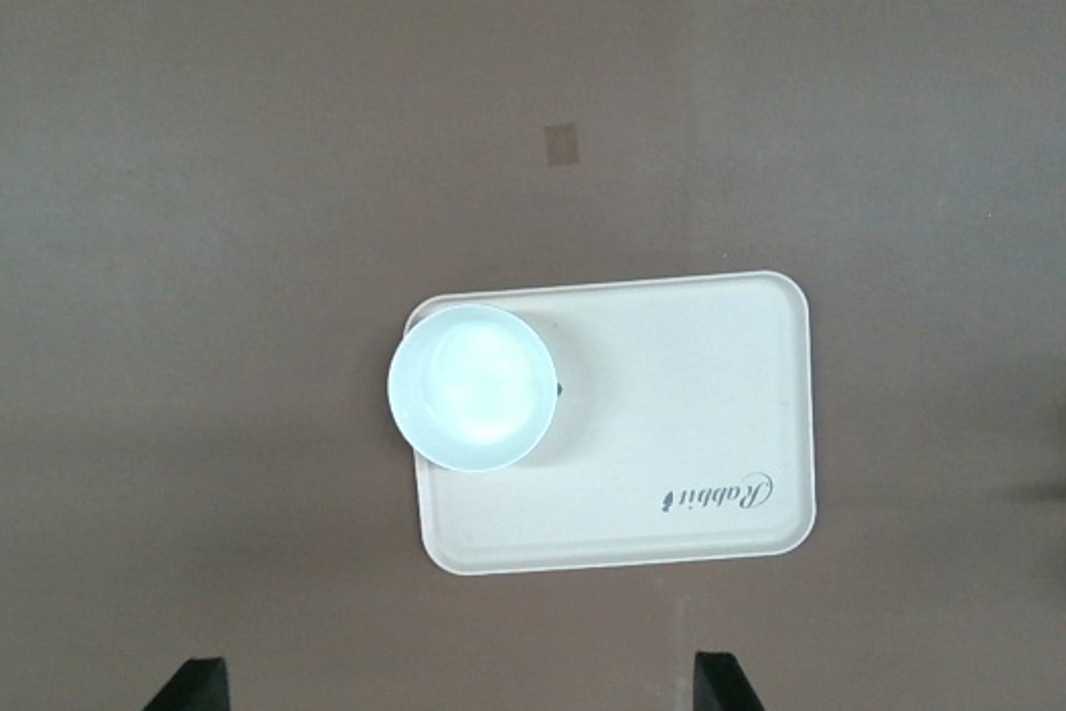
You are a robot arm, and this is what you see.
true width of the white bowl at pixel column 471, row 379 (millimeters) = 120
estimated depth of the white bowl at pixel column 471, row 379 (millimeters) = 589
